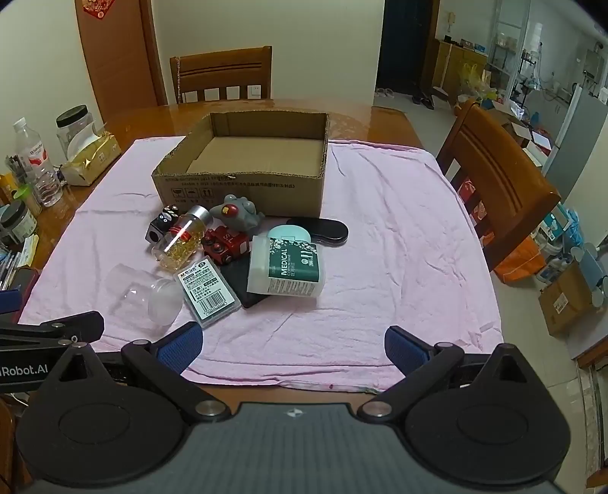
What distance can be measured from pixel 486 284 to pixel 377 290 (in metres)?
0.174

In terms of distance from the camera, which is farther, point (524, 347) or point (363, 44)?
point (363, 44)

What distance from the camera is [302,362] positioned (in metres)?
0.285

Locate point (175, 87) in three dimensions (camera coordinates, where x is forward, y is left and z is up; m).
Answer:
(0.863, 0.458, 0.667)

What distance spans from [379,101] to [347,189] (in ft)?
9.680

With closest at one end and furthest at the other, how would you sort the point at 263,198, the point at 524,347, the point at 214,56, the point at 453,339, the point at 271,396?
the point at 271,396 → the point at 453,339 → the point at 263,198 → the point at 214,56 → the point at 524,347

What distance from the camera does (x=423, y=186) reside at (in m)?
0.470

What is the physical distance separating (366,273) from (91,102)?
1.823 metres

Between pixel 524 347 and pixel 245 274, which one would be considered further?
pixel 524 347

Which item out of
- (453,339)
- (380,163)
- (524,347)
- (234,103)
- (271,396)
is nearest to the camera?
(271,396)

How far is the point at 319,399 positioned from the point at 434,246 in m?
0.271

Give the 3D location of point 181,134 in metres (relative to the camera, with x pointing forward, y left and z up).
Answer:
(0.602, 0.277, 0.310)

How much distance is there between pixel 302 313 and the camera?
0.322 meters

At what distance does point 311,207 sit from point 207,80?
33.45 inches

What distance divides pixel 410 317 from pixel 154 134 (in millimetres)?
714

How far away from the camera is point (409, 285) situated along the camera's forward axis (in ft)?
1.121

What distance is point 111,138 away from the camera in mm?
521

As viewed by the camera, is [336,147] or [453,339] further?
[336,147]

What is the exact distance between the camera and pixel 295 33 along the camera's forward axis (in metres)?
1.580

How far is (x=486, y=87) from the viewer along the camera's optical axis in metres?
2.520

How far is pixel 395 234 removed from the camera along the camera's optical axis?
0.394 meters

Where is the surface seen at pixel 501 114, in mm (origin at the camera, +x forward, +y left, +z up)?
(2149, -2240, 1599)

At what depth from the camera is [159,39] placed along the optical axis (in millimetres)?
1566
